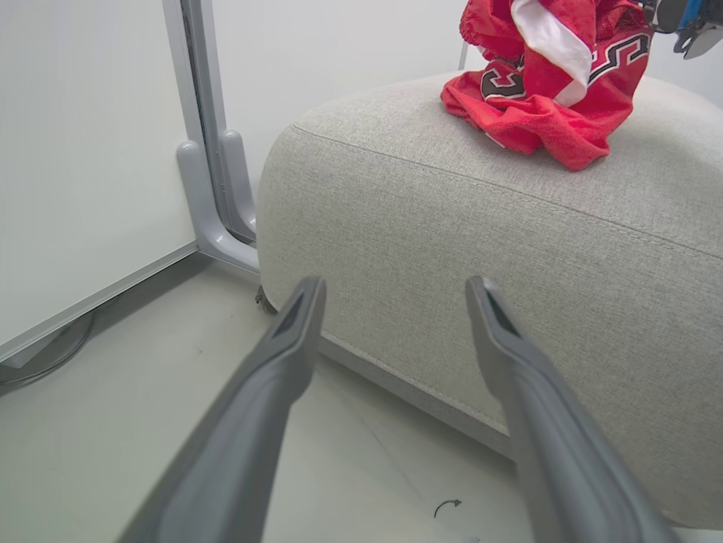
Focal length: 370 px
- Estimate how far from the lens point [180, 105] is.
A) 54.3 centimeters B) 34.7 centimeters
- A
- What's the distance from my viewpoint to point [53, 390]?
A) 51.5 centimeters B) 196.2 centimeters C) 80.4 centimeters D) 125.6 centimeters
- A
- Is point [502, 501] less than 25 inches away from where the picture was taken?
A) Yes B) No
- A
